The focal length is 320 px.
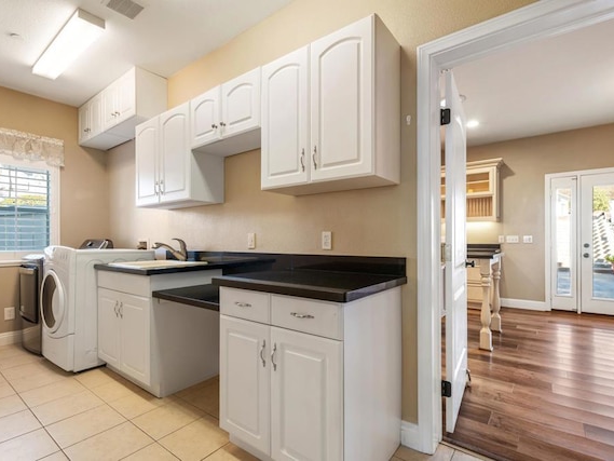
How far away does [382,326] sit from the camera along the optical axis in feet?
5.06

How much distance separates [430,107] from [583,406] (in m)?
2.14

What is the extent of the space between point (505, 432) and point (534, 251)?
3.80 m

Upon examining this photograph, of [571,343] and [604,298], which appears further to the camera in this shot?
[604,298]

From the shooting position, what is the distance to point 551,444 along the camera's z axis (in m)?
1.67

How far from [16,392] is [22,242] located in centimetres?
187

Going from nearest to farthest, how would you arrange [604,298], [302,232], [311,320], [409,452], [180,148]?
[311,320]
[409,452]
[302,232]
[180,148]
[604,298]

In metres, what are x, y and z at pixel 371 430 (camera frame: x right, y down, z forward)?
(0.29, 0.88, 1.42)

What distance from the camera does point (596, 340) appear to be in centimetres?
331

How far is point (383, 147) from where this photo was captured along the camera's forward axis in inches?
62.5

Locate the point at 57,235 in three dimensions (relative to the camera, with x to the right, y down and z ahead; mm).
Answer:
(-2842, 61, 3759)

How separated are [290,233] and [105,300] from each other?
1626mm

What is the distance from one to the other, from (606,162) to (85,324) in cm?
626

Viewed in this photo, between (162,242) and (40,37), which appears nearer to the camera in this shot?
(40,37)

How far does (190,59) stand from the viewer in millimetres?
2970

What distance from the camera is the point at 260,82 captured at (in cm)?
208

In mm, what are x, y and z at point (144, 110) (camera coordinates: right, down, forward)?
(-1544, -1138, 3106)

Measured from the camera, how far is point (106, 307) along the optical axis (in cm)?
260

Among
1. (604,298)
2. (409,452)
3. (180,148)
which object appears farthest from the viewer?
(604,298)

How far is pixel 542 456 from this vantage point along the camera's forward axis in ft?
5.20

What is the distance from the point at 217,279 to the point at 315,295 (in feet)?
2.07

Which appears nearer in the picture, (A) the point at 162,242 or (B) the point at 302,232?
(B) the point at 302,232

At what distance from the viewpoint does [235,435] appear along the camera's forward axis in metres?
1.61
